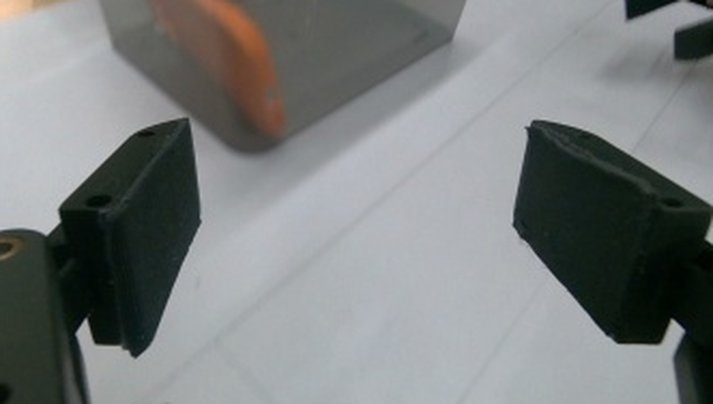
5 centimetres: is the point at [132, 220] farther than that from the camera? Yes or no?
Yes.

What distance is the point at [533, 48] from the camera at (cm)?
~39.6 centimetres.

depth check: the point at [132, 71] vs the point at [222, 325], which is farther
The point at [132, 71].

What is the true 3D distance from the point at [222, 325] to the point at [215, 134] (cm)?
~12.0 centimetres.

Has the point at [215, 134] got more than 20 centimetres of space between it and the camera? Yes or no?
Yes.

